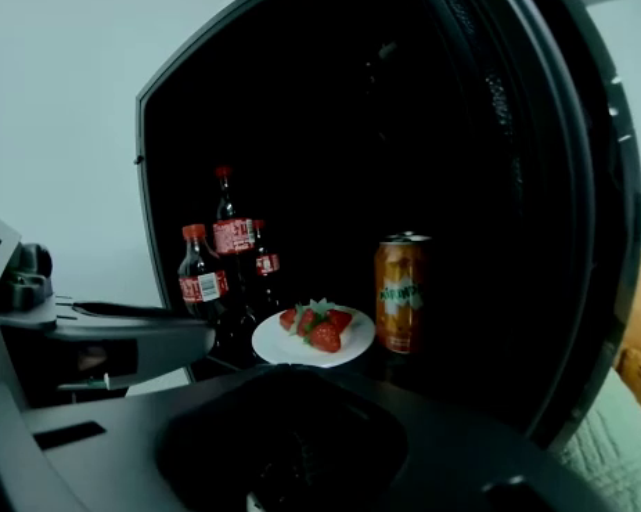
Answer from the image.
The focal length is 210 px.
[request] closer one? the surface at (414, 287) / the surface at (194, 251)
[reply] the surface at (414, 287)
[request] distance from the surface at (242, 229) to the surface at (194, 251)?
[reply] 5.4 cm
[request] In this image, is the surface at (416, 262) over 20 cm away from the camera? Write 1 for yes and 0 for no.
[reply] 0
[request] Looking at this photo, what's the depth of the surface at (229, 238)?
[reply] 19.6 cm
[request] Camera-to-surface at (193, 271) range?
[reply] 16.6 cm
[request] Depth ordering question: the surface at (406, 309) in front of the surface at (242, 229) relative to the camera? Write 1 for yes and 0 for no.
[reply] 1
